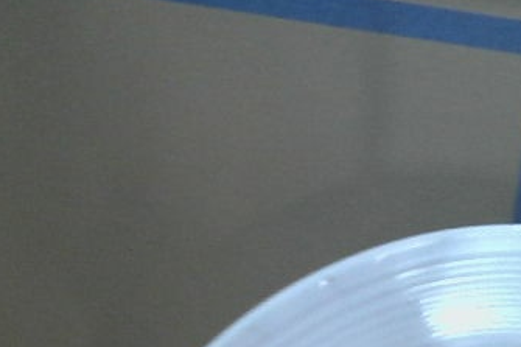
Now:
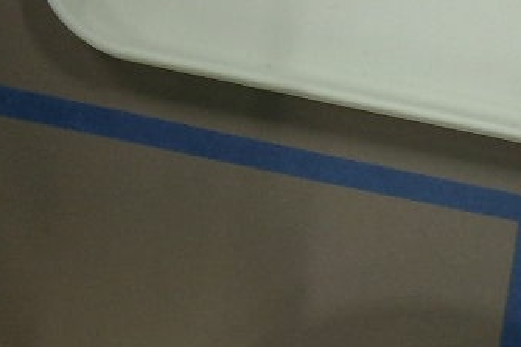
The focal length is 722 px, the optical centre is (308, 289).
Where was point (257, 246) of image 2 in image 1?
[220, 101]
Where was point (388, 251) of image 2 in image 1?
[378, 100]
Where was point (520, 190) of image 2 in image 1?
out of view
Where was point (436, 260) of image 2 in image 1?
[438, 109]
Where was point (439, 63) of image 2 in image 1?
out of view
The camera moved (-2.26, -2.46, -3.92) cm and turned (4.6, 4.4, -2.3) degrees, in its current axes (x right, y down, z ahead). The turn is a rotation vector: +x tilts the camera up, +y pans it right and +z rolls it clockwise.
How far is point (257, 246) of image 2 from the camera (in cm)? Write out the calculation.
Match in image 1: (220, 101)
Lens distortion: small
Corrected for the turn = (220, 101) rotated by (-4.6, -4.4, 2.3) degrees = (172, 155)
Disparity in y = 155 − 246 = -91 px
Pixels from centre = 155 − 289 = -134 px
Depth = (focal length × move down − pixels from centre × move ahead) / disparity = (722 × (-2.46) − (-134) × (-3.92)) / (-91) = (-1776.12 − 525.28) / (-91) = -2301.4 / (-91) = 25.3 cm
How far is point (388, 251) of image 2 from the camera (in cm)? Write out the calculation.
Match in image 1: (378, 100)
Lens distortion: small
Corrected for the turn = (378, 100) rotated by (-4.6, -4.4, 2.3) degrees = (328, 163)
Disparity in y = 163 − 251 = -88 px
Pixels from centre = 163 − 289 = -126 px
Depth = (focal length × move down − pixels from centre × move ahead) / disparity = (722 × (-2.46) − (-126) × (-3.92)) / (-88) = (-1776.12 − 493.92) / (-88) = -2270.04 / (-88) = 25.8 cm
